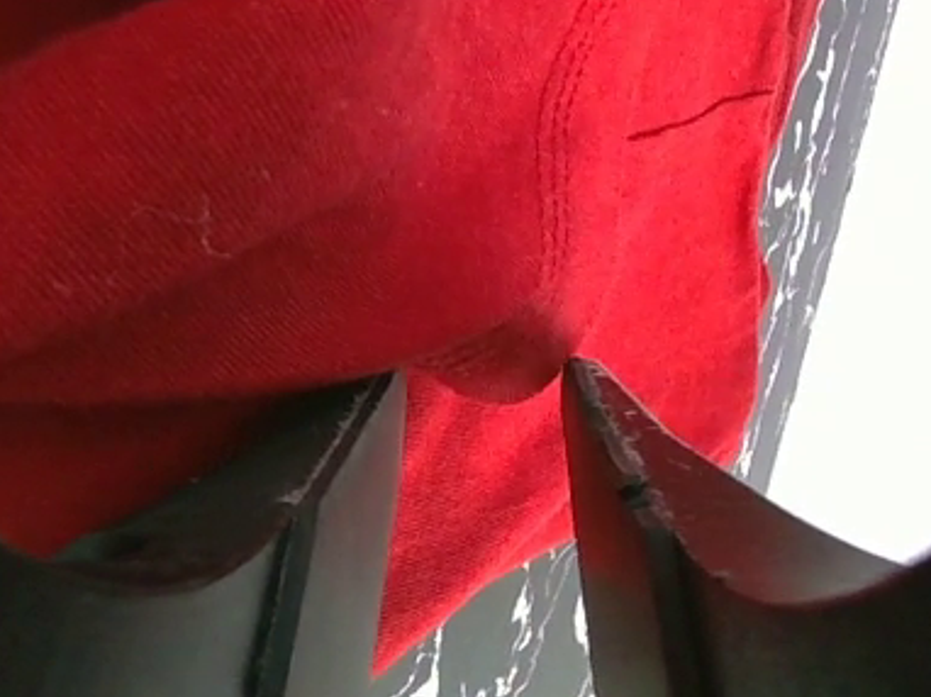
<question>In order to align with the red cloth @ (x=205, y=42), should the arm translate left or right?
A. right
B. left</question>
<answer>B. left</answer>
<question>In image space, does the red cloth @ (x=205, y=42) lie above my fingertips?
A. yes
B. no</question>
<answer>A. yes</answer>
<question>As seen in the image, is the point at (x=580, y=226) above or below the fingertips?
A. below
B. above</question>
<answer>B. above</answer>
